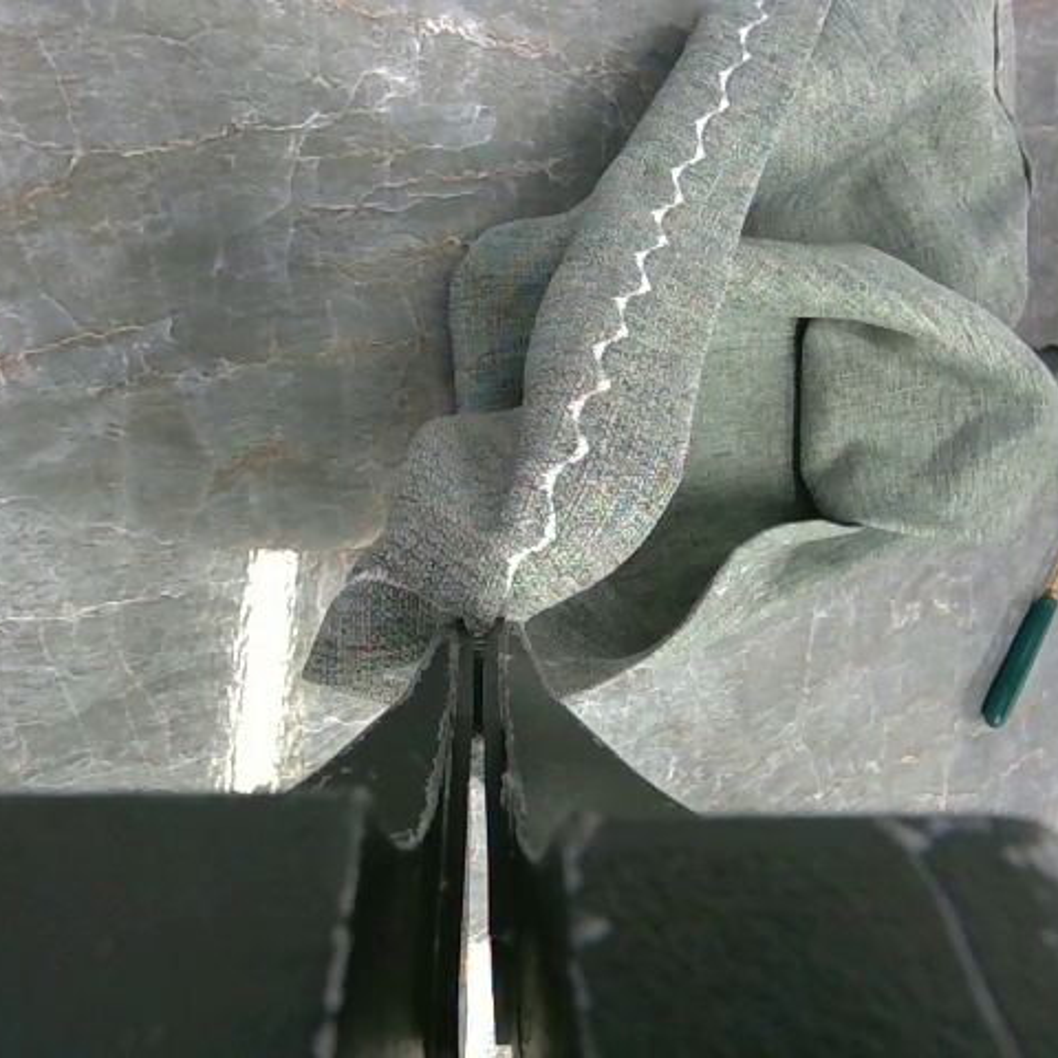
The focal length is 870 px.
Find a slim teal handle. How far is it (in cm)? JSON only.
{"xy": [1015, 671], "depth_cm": 49.6}
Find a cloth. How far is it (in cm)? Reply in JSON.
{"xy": [746, 375], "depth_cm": 33.6}
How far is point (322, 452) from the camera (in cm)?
25.6
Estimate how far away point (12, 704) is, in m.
0.22
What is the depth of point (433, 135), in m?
0.26
